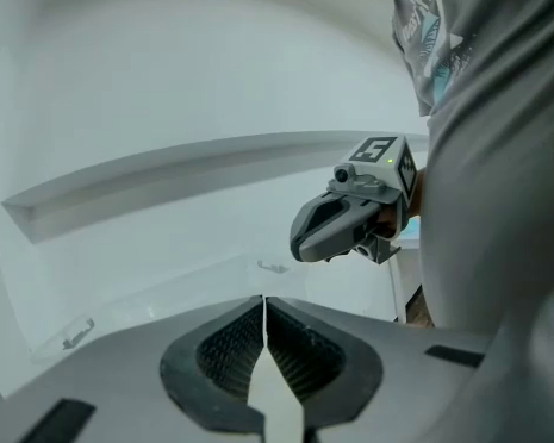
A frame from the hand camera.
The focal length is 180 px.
Along the camera's viewing axis, the spot at (409, 263) is 126.0 centimetres out.
Measured from the camera, the spot at (332, 63) is 86.0 centimetres away.
Relative to the camera, the spot at (318, 274) sits at a depth of 88.1 centimetres.
The estimated distance from the spot at (318, 274) to the spot at (160, 147) is 86.8 centimetres.
Looking through the camera, the spot at (160, 147) is about 48.5 centimetres away.
The spot at (371, 223) is at a depth of 19.6 centimetres.
Looking through the camera, the spot at (136, 98) is about 42.2 centimetres away.
